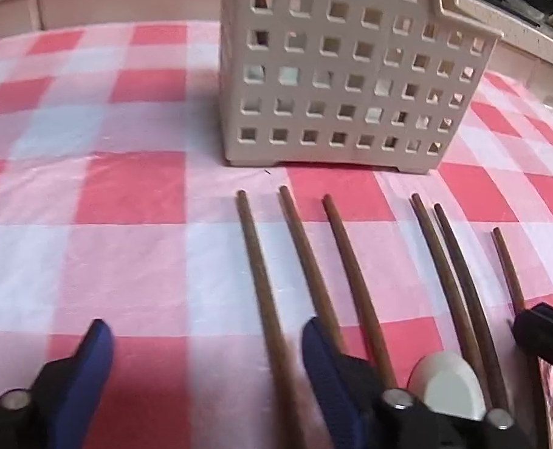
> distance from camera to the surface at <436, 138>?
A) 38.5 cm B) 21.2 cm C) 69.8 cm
B
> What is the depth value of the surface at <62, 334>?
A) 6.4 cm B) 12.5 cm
B
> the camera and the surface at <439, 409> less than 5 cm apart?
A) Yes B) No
B
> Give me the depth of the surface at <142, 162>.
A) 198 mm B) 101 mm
A
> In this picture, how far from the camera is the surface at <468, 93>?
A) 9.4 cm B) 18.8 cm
B
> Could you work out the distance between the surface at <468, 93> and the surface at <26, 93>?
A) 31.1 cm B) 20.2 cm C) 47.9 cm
A
